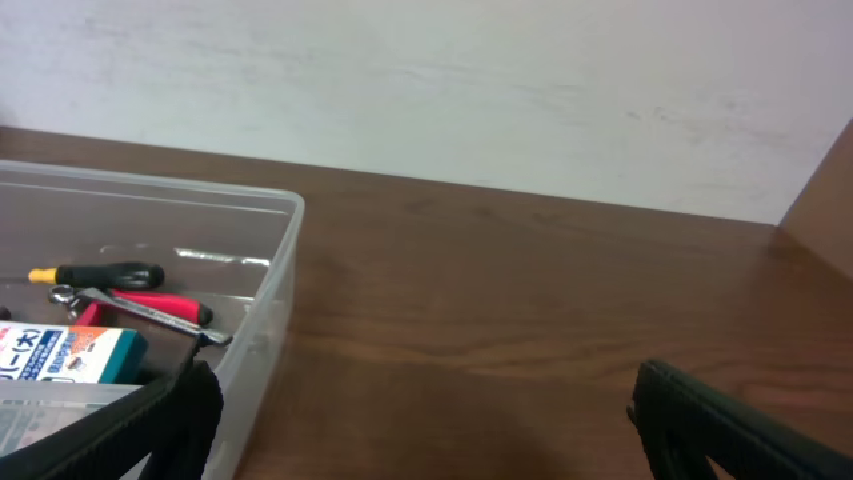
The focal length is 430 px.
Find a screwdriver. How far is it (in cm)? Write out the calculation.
Location: (128, 275)
Opposite edges: (27, 276), (164, 276)
Size in the image = 164 - 27 = 137 px
Physical size ~ 10.5 cm
Depth = focal length * physical size / size in the image = 430 * 10.5 / 137 = 33.0 cm
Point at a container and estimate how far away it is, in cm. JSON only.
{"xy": [215, 231], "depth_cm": 32.8}
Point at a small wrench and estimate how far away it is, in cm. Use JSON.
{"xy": [60, 295], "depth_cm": 31.1}
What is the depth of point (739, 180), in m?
0.610
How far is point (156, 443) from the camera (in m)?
0.074
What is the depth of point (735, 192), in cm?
62.0
